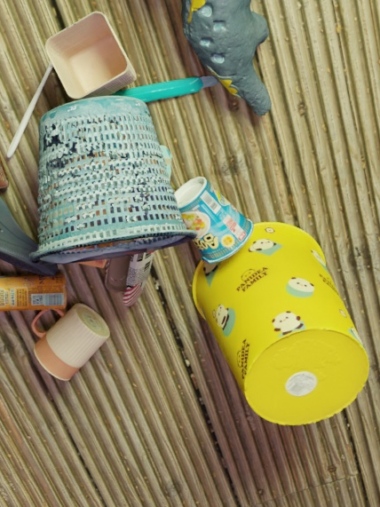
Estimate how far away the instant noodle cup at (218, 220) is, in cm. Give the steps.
Opposite edges: (175, 191), (238, 251)
True size across the line of sight ~ 13.4 cm
Apparent size = sqrt((238 - 175)**2 + (251 - 191)**2) = 87 px
Focal length ~ 810 px
Depth = focal length * true size / apparent size = 810 * 13.4 / 87 = 124.8 cm
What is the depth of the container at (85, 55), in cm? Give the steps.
Opposite edges: (73, 23), (110, 95)
True size across the line of sight ~ 10.8 cm
Apparent size = sqrt((110 - 73)**2 + (95 - 23)**2) = 81 px
Depth = focal length * true size / apparent size = 810 * 10.8 / 81 = 108.0 cm
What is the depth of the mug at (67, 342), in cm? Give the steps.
Opposite edges: (43, 368), (98, 313)
True size across the line of sight ~ 13.0 cm
Apparent size = sqrt((98 - 43)**2 + (368 - 313)**2) = 78 px
Depth = focal length * true size / apparent size = 810 * 13.0 / 78 = 135.0 cm
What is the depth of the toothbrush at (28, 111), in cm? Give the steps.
Opposite edges: (51, 63), (7, 159)
True size across the line of sight ~ 15.3 cm
Apparent size = sqrt((51 - 7)**2 + (159 - 63)**2) = 106 px
Depth = focal length * true size / apparent size = 810 * 15.3 / 106 = 116.9 cm
